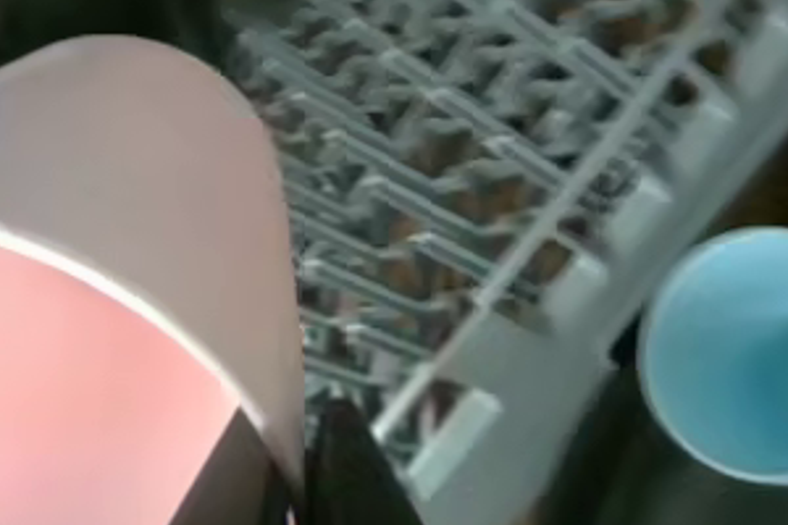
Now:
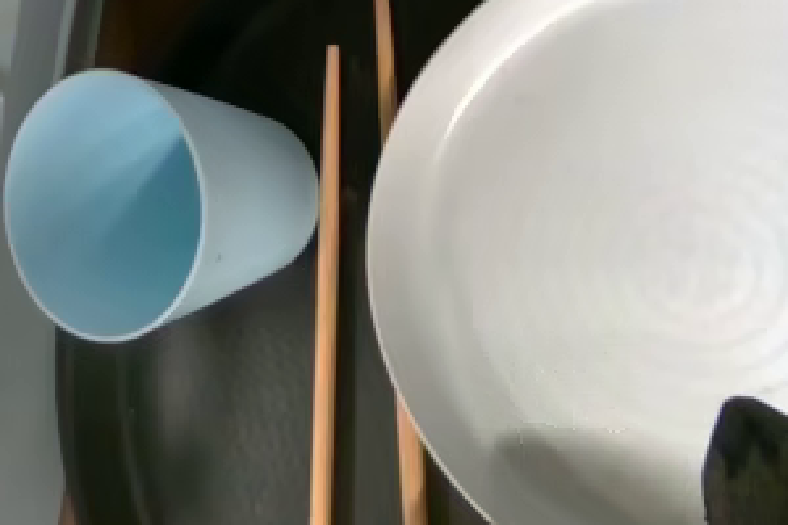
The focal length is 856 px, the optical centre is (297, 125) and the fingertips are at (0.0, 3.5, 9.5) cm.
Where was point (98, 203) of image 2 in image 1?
[740, 331]
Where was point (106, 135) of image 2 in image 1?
out of view
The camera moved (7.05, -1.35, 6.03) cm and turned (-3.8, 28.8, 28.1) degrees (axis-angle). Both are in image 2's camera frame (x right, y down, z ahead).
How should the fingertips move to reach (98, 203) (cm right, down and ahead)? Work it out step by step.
Match in image 1: (740, 331)
Lens distortion: small
With the camera's turn undone = (740, 331) rotated by (3.8, -28.8, -28.1) degrees = (313, 146)
Shift in x = 313 - 98 = 215 px
Pixels from centre = 313 - 297 = 16 px
Depth = (focal length · move right - pixels from centre · move ahead) / shift = (856 · 7.05 - 16 · 6.03) / 215 = (6034.8 - 96.48) / 215 = 5938.32 / 215 = 27.6 cm
Right of the camera = (x - centre x) · depth / focal length = (98 - 297) · 27.6 / 856 = -6.4 cm
Down from the camera = (y - centre y) · depth / focal length = (203 - 125) · 27.6 / 856 = 2.5 cm
From the fingertips = (right, down, depth) - fingertips = (-6.4, 2.5, 27.6) - (0.0, 3.5, 9.5) = (-6.4, -1.0, 18.1) cm
Between the fingers? no
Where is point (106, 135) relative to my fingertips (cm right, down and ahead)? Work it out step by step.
Match in image 1: out of view, so can't triangulate
Depth by eye ≈ 27.1 cm
Right of the camera = (x - centre x) · depth / focal length = (106 - 297) · 27.1 / 856 = -6.0 cm
Down from the camera = (y - centre y) · depth / focal length = (135 - 125) · 27.1 / 856 = 0.3 cm
From the fingertips = (right, down, depth) - fingertips = (-6.0, 0.3, 27.1) - (0.0, 3.5, 9.5) = (-6.0, -3.2, 17.6) cm
Between the fingers? no
